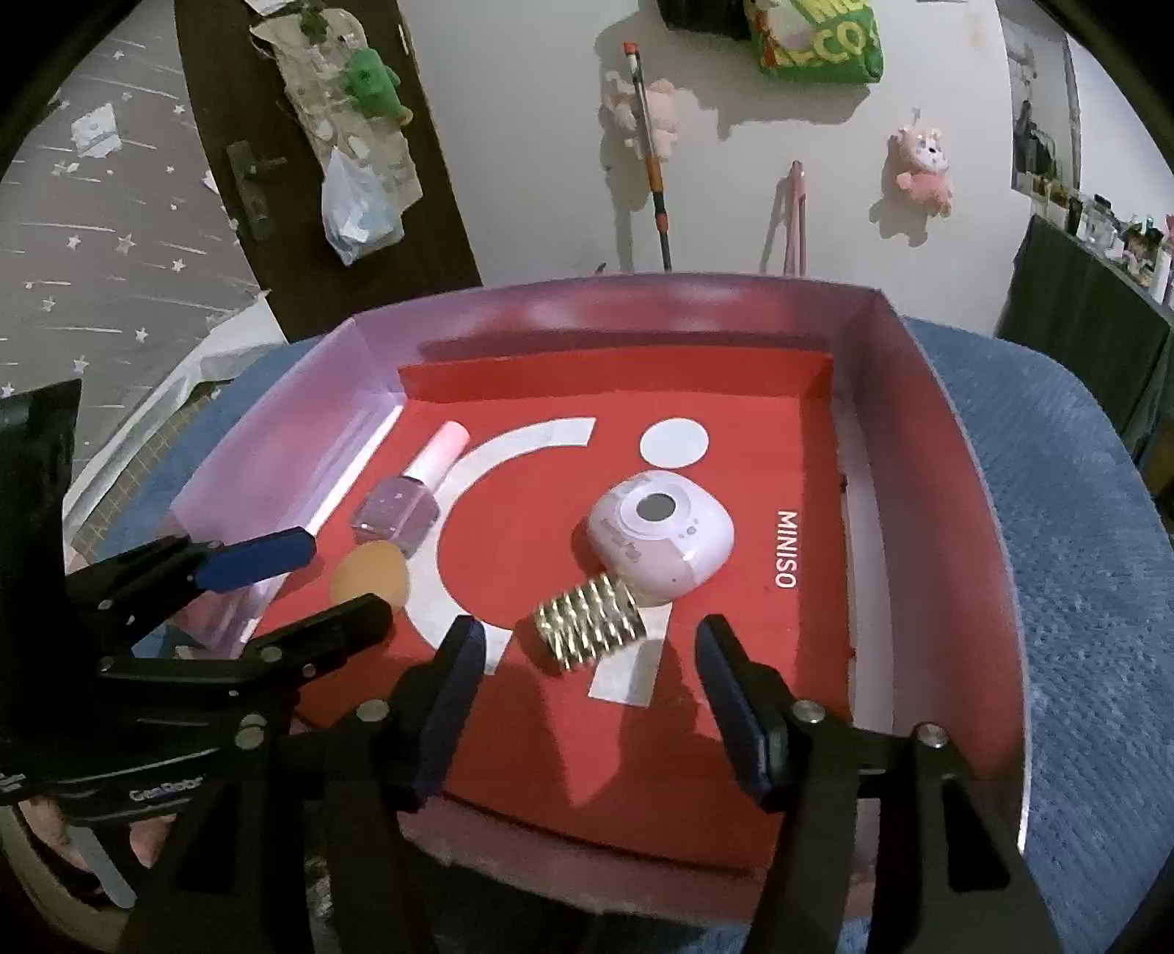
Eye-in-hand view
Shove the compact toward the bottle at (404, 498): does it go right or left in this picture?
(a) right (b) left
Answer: b
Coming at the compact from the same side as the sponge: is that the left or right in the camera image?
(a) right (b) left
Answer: b
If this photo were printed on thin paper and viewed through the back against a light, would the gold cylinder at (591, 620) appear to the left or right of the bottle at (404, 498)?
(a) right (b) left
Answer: b
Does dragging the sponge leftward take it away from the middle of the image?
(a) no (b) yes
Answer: b
